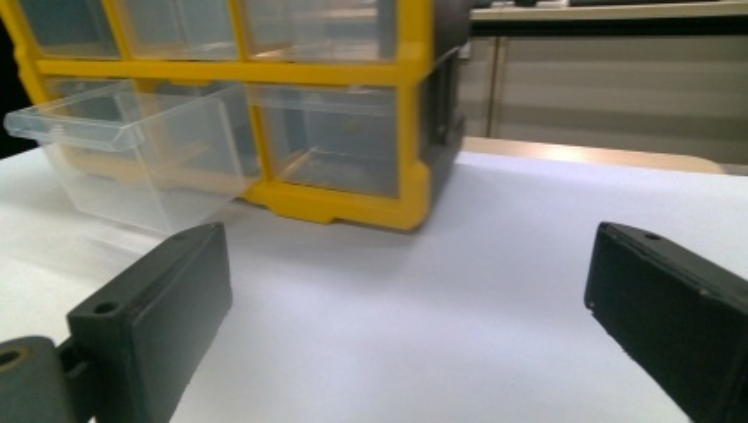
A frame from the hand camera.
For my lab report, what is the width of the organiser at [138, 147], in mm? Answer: 127mm
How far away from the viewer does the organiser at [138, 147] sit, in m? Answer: 0.22m
